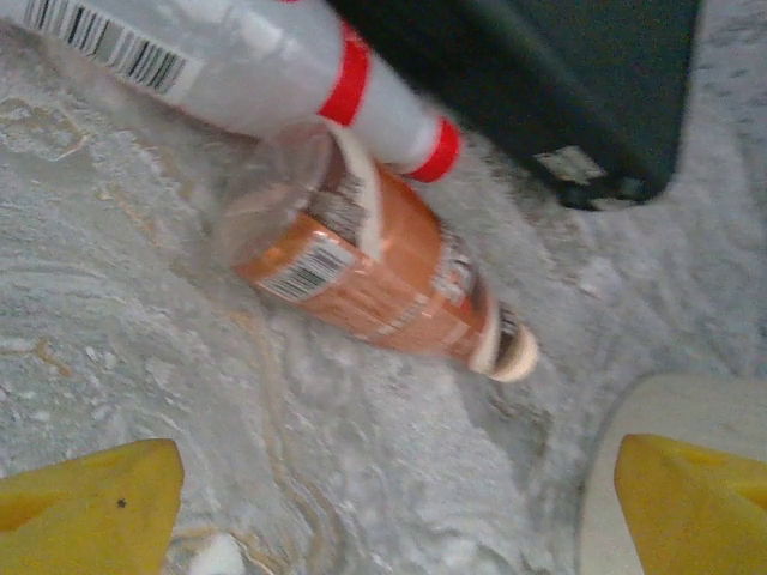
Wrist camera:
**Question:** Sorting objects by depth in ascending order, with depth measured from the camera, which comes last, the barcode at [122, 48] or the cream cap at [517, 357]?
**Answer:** The cream cap.

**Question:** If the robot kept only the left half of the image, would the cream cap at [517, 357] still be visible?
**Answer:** No.

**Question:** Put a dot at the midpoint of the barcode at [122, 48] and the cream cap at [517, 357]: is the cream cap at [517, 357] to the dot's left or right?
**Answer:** Right.

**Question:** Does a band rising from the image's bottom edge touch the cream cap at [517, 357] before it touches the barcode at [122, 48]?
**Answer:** Yes.

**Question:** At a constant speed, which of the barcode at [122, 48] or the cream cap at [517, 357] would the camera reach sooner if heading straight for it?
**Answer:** The barcode.

